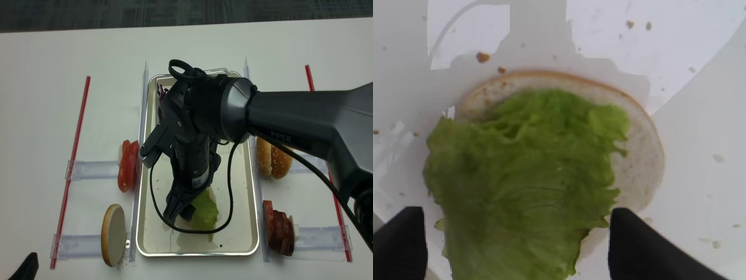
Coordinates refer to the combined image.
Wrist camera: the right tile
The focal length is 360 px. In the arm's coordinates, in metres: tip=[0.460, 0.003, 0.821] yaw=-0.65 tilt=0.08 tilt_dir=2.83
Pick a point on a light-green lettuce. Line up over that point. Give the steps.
Light-green lettuce: at (523, 193)
Going straight down, the gripper lands at: (520, 215)
Error right in the picture ~ 0.001 m
Error up in the picture ~ 0.008 m
Picture right, in the arm's axes = (cos(yaw), sin(yaw)) = (cos(-0.65), sin(-0.65)) = (0.796, -0.605)
Picture up, in the arm's axes = (-sin(yaw), cos(yaw)) = (0.605, 0.796)
Move = error right * picture right + error up * picture up = 0.001 * (0.796, -0.605) + 0.008 * (0.605, 0.796) = (0.006, 0.006) m
Target = tip + move = (0.460, 0.003) + (0.006, 0.006) = (0.466, 0.009) m
Length of the move = sqrt(0.006**2 + 0.006**2) = 0.008 m
Lined up before moving (within 0.02 m)? 0.008 < 0.02, so yes
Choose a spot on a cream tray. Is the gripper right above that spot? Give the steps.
Cream tray: at (693, 60)
Going straight down, the gripper lands at: (520, 215)
Error right in the picture ~ 0.062 m
Error up in the picture ~ 0.050 m
Picture right, in the arm's axes = (cos(yaw), sin(yaw)) = (cos(-0.65), sin(-0.65)) = (0.796, -0.605)
Picture up, in the arm's axes = (-sin(yaw), cos(yaw)) = (0.605, 0.796)
Move = error right * picture right + error up * picture up = 0.062 * (0.796, -0.605) + 0.050 * (0.605, 0.796) = (0.080, 0.002) m
Target = tip + move = (0.460, 0.003) + (0.080, 0.002) = (0.540, 0.005) m
Length of the move = sqrt(0.080**2 + 0.002**2) = 0.080 m
Lined up (within 0.02 m)? 0.080 >= 0.02, so no
